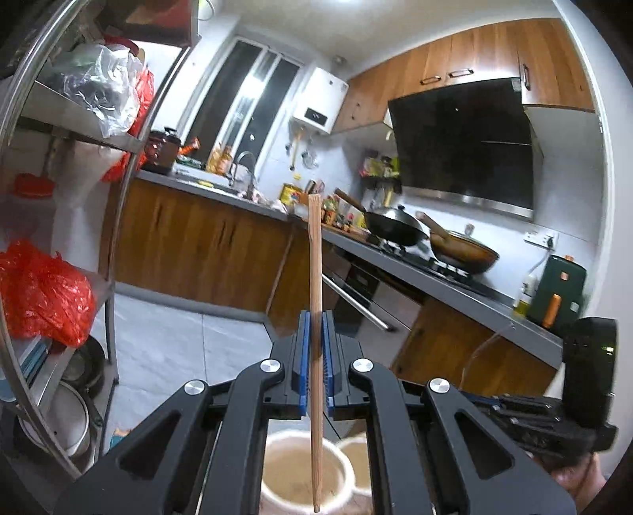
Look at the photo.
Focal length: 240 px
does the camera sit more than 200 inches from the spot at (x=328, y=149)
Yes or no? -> No.
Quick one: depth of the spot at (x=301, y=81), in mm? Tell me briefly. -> From the viewpoint of this photo, the spot at (x=301, y=81) is 1830 millimeters away.
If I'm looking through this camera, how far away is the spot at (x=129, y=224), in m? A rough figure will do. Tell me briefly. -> Relative to the camera, the spot at (x=129, y=224) sits at a depth of 1.12 meters.
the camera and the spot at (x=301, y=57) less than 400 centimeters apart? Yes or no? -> Yes.
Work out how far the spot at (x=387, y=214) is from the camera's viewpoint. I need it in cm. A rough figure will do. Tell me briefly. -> The camera is separated from the spot at (x=387, y=214) by 111 centimeters.
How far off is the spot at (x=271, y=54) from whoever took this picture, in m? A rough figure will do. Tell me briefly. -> Seen from the camera, the spot at (x=271, y=54) lies at a depth of 1.66 meters.
